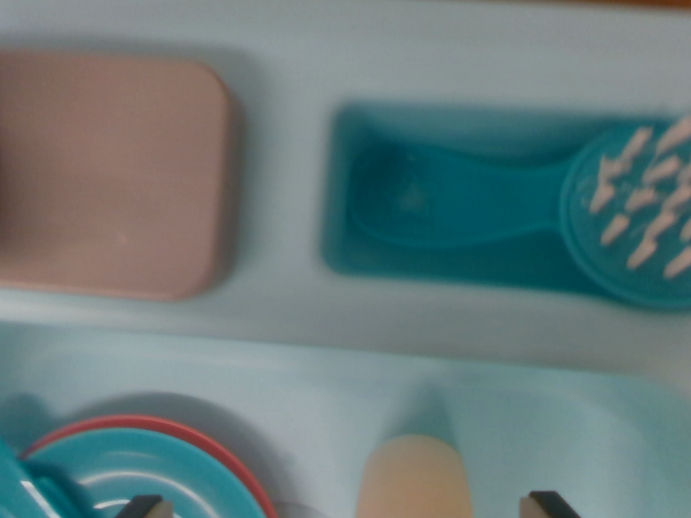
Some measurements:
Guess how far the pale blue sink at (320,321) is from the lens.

approx. 0.152 meters

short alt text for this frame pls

Toy-like sink with dishes and teal brush

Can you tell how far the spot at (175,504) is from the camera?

approx. 0.206 meters

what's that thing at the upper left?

It's a flat pinkish-brown block or box with rounded corners.

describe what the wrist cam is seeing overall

The camera looks down on a pale blue-grey surface with a recessed teal compartment and a lower basin-like area. There's a pinkish-brown rounded block at the left, a teal brush-like tool at the right, and round dish-like items plus a peach-colored object along the bottom. Dark gripper tips show at the bottom edge, and the image is a bit blurry.

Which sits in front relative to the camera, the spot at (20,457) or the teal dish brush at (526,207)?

the teal dish brush at (526,207)

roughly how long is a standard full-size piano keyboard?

About 1.2 meters

